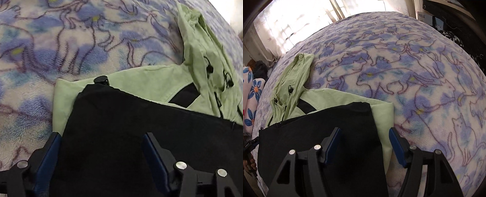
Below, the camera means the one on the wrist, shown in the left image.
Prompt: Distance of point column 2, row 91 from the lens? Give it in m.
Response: 0.116 meters

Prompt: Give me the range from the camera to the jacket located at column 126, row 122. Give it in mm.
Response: 136 millimeters

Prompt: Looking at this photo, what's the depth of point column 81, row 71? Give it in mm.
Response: 170 millimeters

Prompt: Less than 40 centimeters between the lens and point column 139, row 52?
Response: yes

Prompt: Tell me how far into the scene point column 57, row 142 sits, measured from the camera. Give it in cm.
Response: 10.3 centimeters

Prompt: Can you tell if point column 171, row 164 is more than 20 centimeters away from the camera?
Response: no

